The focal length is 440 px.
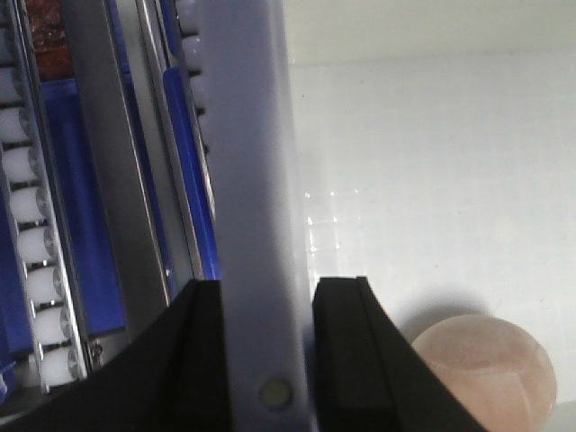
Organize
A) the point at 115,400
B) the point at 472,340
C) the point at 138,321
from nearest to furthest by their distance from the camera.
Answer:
1. the point at 115,400
2. the point at 472,340
3. the point at 138,321

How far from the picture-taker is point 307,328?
82 mm

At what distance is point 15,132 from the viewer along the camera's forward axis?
0.38 m

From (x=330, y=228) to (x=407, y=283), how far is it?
2.51 inches

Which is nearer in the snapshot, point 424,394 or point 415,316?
point 424,394

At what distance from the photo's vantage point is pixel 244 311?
75 mm

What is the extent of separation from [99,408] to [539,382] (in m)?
0.22

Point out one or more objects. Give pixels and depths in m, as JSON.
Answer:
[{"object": "pinkish ball", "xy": [487, 368], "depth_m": 0.209}]

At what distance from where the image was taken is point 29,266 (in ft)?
1.20

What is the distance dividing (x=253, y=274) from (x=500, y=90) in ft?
0.98

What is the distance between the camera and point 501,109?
0.31 metres

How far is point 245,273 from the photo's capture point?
7.5cm

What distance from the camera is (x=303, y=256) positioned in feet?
0.25

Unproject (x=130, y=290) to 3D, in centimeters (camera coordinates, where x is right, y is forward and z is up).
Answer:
(-11.8, 35.5, -7.4)

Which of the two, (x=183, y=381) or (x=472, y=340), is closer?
(x=183, y=381)

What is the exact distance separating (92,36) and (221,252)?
352 mm

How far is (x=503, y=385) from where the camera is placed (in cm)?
20.4

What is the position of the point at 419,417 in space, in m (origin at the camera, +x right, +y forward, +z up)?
(0.021, 0.065, -0.033)
